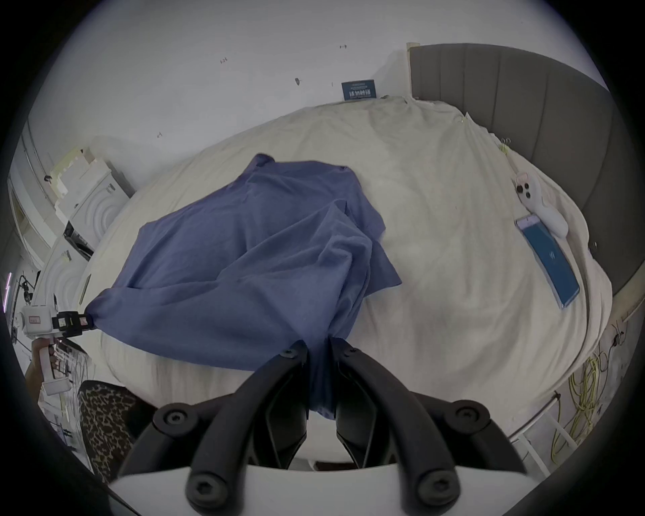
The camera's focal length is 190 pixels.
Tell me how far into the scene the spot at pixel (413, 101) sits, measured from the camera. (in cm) The camera is 53.7 cm from the spot at pixel (413, 101).
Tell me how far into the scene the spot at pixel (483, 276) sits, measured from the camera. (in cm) The camera is 16.8 cm from the spot at pixel (483, 276).
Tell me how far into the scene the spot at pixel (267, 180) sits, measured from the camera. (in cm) The camera is 32.9 cm from the spot at pixel (267, 180).
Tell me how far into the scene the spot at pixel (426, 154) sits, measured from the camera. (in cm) The camera is 30.2 cm from the spot at pixel (426, 154).
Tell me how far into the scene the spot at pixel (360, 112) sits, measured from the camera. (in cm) The camera is 54.2 cm from the spot at pixel (360, 112).
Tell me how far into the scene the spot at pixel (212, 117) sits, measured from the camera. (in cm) The camera is 80.5 cm from the spot at pixel (212, 117).
